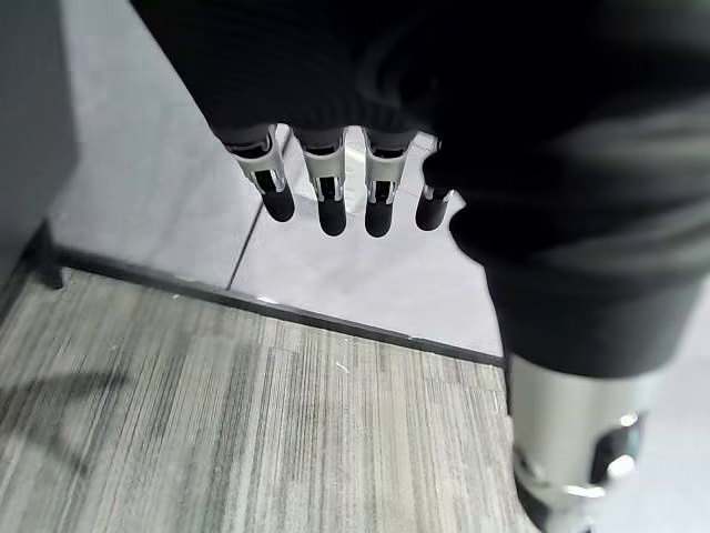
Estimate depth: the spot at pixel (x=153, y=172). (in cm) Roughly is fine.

48cm

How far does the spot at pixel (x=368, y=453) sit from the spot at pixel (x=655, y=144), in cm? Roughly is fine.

75cm

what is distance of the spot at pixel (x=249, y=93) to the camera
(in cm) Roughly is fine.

8cm

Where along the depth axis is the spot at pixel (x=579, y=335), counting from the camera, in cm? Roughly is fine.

6cm

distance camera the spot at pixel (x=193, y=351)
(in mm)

661mm

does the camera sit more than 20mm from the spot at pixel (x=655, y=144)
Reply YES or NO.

YES

